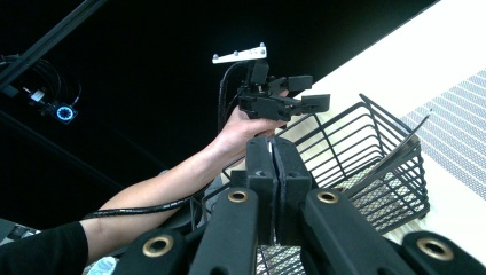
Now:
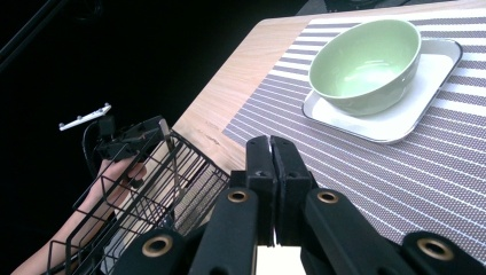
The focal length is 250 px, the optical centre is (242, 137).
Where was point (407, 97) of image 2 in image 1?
out of view
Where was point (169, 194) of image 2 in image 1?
hidden
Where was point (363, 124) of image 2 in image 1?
out of view
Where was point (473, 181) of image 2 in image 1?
out of view
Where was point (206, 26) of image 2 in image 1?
out of view
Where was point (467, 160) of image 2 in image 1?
out of view
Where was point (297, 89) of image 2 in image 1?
out of view
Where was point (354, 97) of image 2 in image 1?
out of view
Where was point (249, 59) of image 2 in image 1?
[448, 32]
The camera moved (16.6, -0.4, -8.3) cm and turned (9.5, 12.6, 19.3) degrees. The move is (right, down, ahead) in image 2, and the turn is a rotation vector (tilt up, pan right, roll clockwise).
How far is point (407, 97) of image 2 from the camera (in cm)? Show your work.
Same point in image 1: out of view, so can't triangulate
Estimated depth: about 29.3 cm
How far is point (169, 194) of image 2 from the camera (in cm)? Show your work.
Same point in image 1: hidden, so can't triangulate
Estimated depth: about 47.2 cm
